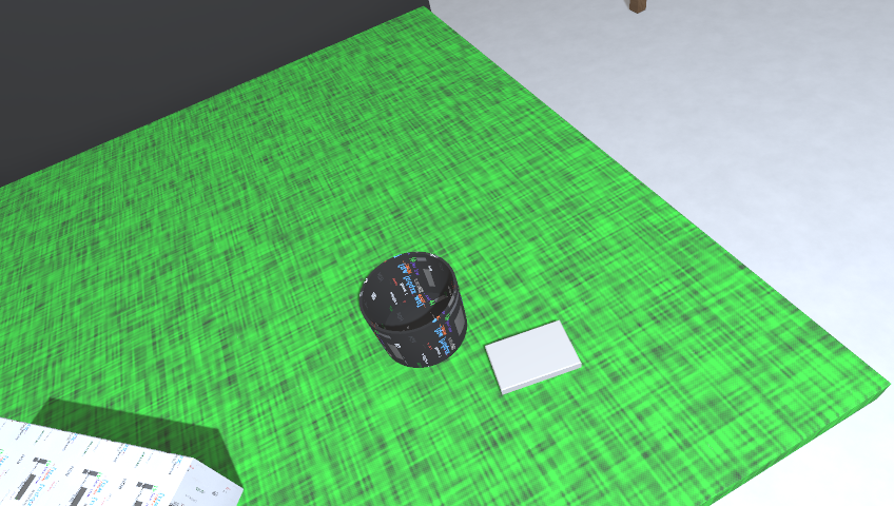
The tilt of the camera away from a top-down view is 42°.
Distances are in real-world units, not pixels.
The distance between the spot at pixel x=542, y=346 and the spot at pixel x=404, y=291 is 146 mm.
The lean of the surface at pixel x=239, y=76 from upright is 0°.
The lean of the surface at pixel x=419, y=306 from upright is 90°.
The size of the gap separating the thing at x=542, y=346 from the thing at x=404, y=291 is 24 mm.
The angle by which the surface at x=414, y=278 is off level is 88°.
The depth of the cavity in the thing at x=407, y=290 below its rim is 59 mm.
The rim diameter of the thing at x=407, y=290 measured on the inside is 82 mm.
